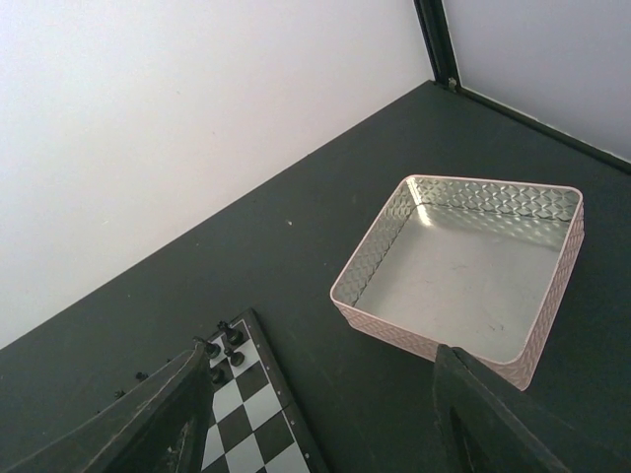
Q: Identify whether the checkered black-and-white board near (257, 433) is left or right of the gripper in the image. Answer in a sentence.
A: The side of the gripper that the checkered black-and-white board near (257, 433) is on is the left.
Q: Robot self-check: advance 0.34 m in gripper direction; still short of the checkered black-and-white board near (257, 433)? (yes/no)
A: no
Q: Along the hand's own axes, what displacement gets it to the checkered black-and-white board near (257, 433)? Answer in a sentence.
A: Using the gripper's own axes, the move from the fingertips to the checkered black-and-white board near (257, 433) is 0.053 m to the left, 0.232 m down and 0.157 m forward.
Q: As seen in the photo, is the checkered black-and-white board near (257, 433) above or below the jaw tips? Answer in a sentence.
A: In the photo, the checkered black-and-white board near (257, 433) is below the jaw tips.
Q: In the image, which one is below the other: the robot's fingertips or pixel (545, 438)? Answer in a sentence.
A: In the image, pixel (545, 438) is below the robot's fingertips.
